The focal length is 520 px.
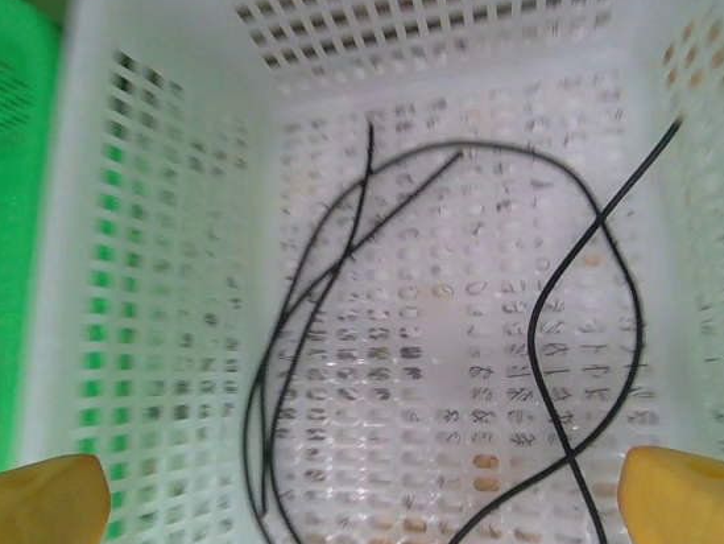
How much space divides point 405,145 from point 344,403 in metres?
0.13

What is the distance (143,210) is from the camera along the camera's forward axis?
215 millimetres

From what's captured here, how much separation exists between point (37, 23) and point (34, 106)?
42 mm

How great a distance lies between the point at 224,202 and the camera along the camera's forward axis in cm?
25.5

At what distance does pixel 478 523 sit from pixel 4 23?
0.31 m

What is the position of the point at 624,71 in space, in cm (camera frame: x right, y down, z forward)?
(11.9, -9.0, 23.3)

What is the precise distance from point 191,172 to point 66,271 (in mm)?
75

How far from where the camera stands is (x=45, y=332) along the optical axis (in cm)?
18.0

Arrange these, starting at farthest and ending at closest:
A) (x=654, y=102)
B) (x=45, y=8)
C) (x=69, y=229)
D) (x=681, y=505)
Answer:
(x=45, y=8) > (x=654, y=102) > (x=69, y=229) > (x=681, y=505)

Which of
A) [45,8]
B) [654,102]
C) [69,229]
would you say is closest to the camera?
[69,229]

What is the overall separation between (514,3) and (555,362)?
15.9 centimetres

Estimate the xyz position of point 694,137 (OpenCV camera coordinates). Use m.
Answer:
(0.130, -0.052, 0.201)

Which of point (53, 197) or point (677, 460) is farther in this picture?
point (53, 197)

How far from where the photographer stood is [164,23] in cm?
22.3

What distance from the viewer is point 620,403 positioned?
206 millimetres

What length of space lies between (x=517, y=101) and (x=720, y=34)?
8.4cm

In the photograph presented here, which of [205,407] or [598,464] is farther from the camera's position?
[205,407]

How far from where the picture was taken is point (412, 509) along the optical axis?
0.23 meters

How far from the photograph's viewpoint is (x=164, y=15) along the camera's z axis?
8.76 inches

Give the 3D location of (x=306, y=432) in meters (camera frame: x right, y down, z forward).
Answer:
(-0.027, 0.077, 0.247)

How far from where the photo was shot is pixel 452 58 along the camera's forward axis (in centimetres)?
25.6

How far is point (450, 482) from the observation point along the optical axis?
0.22 m

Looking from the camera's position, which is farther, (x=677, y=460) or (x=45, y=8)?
(x=45, y=8)
